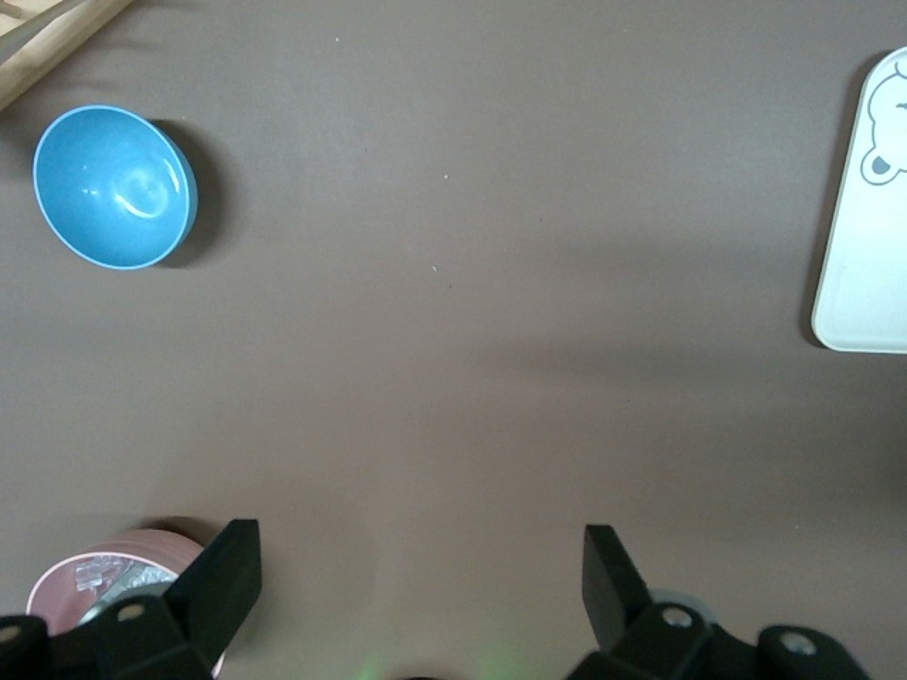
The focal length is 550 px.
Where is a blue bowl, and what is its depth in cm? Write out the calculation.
Location: (115, 187)
Edges: (60, 239), (164, 134)
Size in pixels = √((164 − 60)² + (239 − 134)²) = 148 px
Physical size ≈ 13.3 cm
Distance = focal length × physical size ÷ size in pixels = 550 × 13.3 ÷ 148 = 49.4 cm
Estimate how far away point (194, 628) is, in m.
0.116
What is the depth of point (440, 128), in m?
0.498
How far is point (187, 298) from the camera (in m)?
0.547
